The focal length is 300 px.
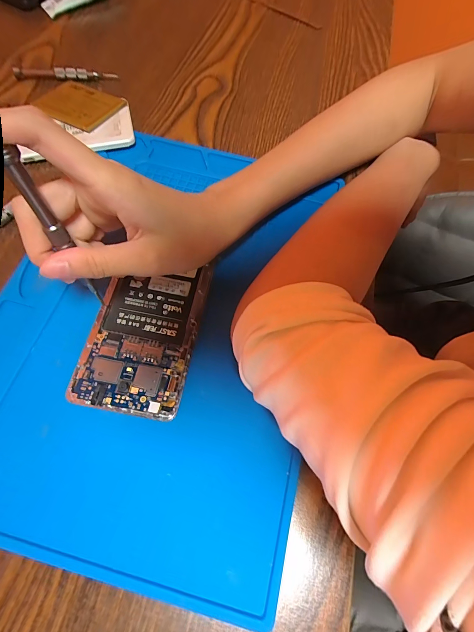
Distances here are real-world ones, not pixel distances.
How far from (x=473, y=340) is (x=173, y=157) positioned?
413mm

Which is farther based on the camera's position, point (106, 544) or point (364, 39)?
point (364, 39)

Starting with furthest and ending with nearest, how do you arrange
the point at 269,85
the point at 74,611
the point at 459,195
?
the point at 459,195 > the point at 269,85 > the point at 74,611

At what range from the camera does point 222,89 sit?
0.32 m

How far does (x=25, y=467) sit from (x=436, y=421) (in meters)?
0.21

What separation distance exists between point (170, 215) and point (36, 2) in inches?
17.68

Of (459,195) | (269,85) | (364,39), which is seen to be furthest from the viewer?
(459,195)

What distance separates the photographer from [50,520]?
16.9cm

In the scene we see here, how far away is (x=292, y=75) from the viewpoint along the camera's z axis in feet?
1.12

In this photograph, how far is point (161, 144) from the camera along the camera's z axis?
28.5 centimetres

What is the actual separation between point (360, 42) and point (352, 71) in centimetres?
6.0

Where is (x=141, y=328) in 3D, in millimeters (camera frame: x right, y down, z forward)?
(-66, 9, 209)

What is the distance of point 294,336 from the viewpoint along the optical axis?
0.457ft

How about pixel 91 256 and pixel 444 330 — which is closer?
pixel 91 256

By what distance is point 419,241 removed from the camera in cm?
54.6

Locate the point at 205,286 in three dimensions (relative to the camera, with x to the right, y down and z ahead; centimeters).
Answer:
(-2.4, -2.2, 22.2)

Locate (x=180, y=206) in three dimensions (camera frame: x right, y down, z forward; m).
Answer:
(-0.034, -0.064, 0.177)

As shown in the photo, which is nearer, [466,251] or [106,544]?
[106,544]

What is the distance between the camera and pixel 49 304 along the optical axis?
215mm

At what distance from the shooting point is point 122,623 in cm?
15.5

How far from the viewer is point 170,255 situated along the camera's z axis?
0.18m

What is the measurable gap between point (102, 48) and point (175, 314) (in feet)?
1.20
